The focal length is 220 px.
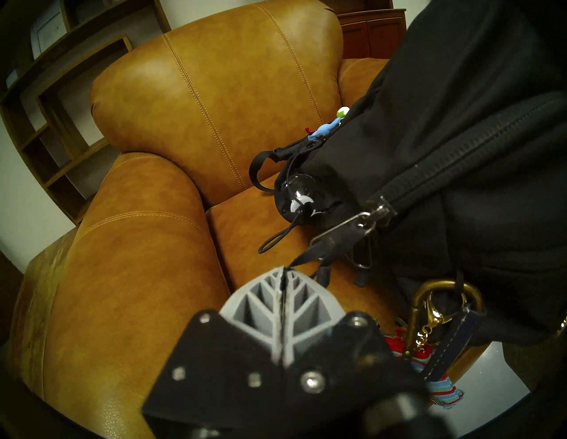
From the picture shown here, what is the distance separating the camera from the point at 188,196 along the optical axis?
44.4cm

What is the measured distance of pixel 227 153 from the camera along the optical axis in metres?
0.546

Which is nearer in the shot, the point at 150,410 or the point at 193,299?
the point at 150,410

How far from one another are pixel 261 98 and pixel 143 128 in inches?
12.34

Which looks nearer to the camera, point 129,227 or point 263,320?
point 263,320

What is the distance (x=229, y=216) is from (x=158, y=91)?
1.182ft

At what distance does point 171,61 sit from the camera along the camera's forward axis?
472 millimetres

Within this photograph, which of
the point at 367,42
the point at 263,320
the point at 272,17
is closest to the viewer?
the point at 263,320

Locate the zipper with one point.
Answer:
(460, 159)

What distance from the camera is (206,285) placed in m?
0.263

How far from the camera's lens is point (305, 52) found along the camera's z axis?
551 millimetres

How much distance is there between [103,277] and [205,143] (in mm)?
408

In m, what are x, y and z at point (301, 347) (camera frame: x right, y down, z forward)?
(0.006, 0.043, 0.069)

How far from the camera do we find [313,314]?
0.292ft

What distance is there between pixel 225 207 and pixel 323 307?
0.455m

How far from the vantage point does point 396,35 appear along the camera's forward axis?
1.371 metres

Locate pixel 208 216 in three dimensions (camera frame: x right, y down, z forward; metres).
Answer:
(-0.177, -0.004, 0.511)

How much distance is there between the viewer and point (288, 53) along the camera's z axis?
535 millimetres
